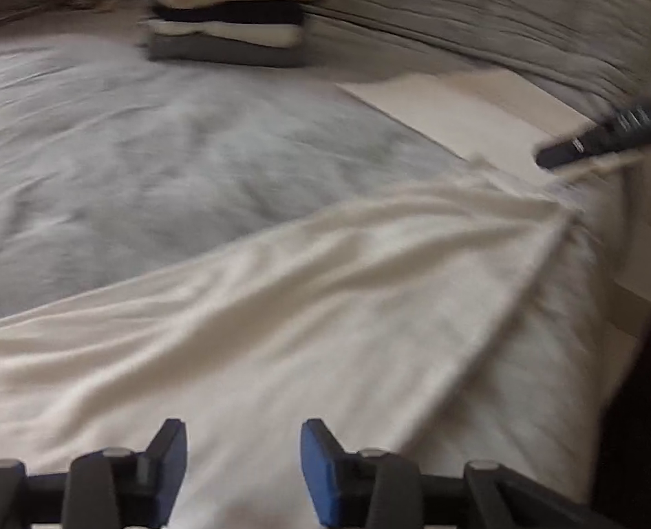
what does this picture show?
a wrist camera view of a cream cloth laid out on a grey bedcover, with a stack of folded fabric behind it and dark gripper parts at the edges.
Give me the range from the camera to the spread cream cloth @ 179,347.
21.1cm.
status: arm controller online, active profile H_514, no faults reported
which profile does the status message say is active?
H_514
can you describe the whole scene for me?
a cream cloth is spread out over a rumpled grey cover, with another pale flat piece near the upper right and a neat stack of folded cream and dark fabric at the top. two dark gripper fingers poke in from the bottom edge, and another dark gripper-like part reaches in from the right. the picture is a bit blurry.
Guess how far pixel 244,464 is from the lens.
17.3cm.
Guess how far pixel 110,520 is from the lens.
6.9cm.
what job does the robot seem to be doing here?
folding cloths on a bed
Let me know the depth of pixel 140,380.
19.4cm.
